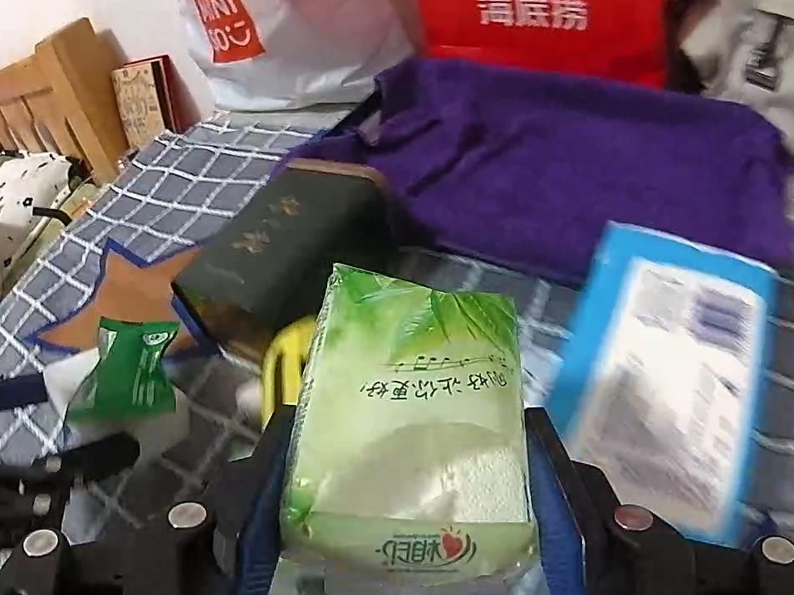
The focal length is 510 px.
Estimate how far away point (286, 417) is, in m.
0.106
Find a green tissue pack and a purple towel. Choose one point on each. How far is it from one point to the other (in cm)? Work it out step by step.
Green tissue pack: pixel (407, 482), depth ≈ 9.1 cm
Purple towel: pixel (508, 167), depth ≈ 37.4 cm
Gap in the image plane ≈ 14.8 cm
Depth gap = 37.4 - 9.1 = 28.3 cm
Distance = √(gap in the image plane² + depth gap²) = √(14.8² + 28.3²) = 31.9 cm
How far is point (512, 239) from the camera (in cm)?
28.4
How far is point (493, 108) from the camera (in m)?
0.428
